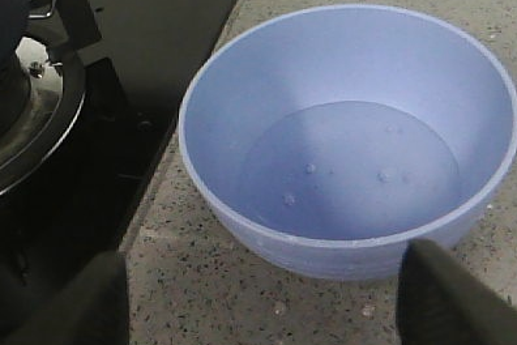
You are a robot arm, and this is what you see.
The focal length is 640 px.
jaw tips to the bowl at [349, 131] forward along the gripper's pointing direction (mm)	222
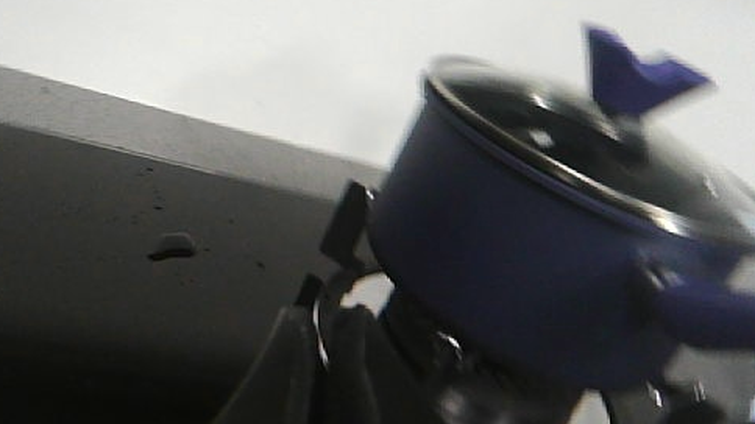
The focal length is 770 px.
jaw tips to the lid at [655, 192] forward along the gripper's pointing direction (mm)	170
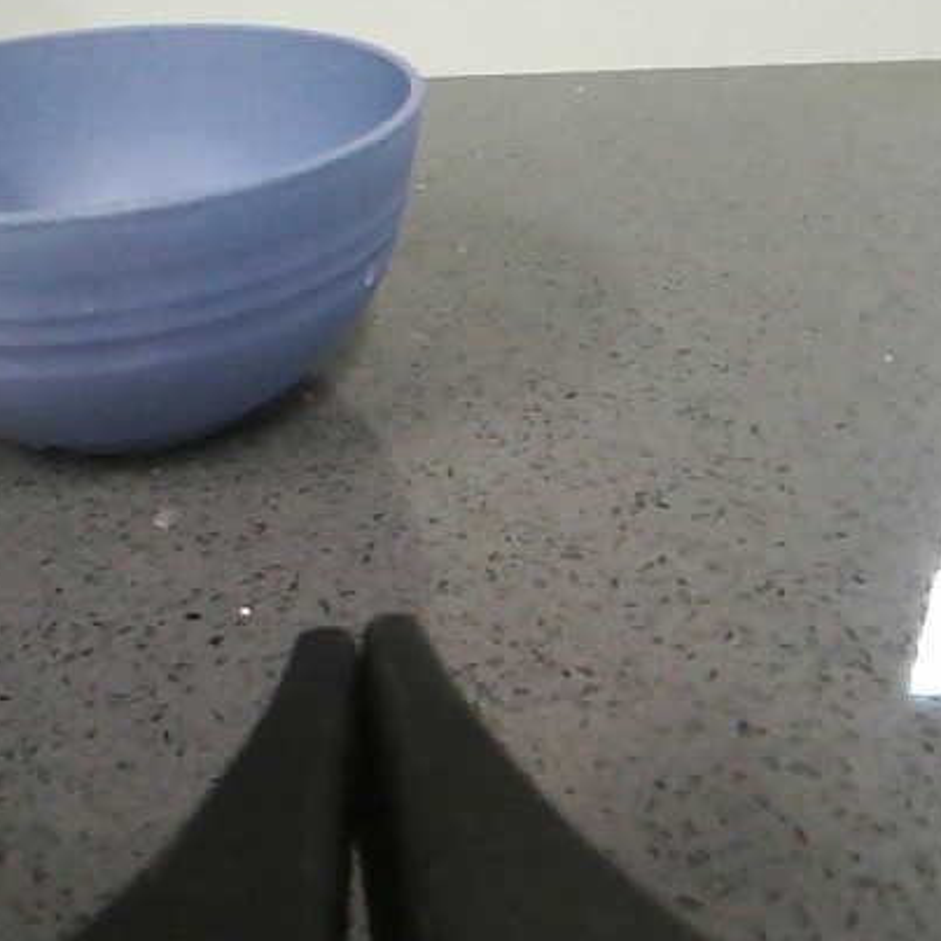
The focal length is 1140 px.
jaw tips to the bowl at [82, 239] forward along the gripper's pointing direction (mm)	94
